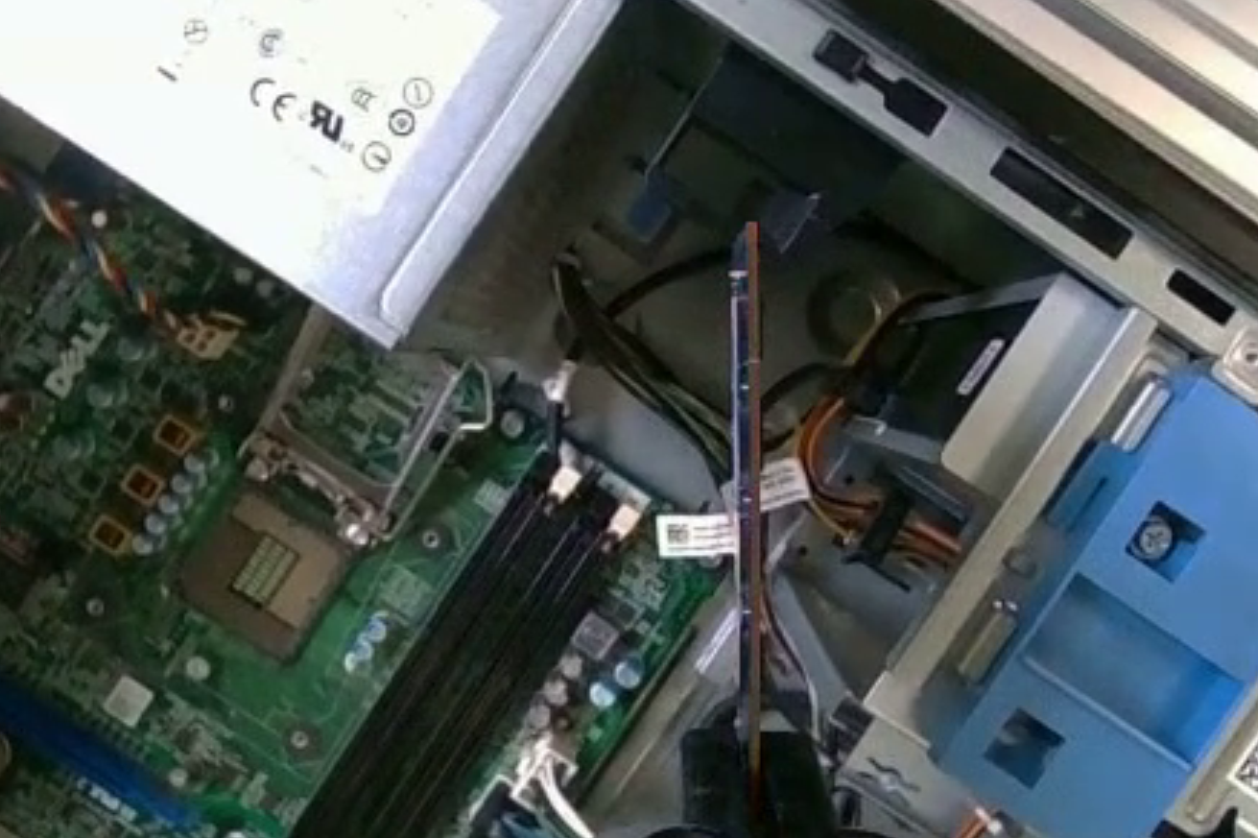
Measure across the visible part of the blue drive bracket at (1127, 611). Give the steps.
Real span: about 4.0 cm
Edge pixels: (1054, 562), (1245, 691)
Apparent span = sqrt((1245 - 1054)^2 + (691 - 562)^2) = 230 px
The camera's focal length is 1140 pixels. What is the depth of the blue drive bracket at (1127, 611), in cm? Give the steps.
Distance = focal length * real span / apparent span = 1140 * 4.0 / 230 = 19.8 cm
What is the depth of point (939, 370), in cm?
24.6
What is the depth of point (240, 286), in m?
0.342
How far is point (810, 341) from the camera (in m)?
0.356
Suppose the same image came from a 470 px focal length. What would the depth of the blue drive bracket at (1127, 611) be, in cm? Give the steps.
Distance = focal length * real span / apparent span = 470 * 4.0 / 230 = 8.2 cm
